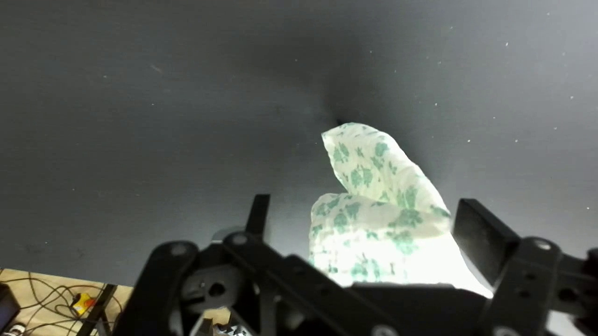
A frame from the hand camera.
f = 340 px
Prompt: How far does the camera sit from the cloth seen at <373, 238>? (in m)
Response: 0.188 m

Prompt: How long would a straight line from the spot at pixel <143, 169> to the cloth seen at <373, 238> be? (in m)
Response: 0.303 m

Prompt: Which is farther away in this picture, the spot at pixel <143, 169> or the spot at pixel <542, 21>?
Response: the spot at pixel <143, 169>

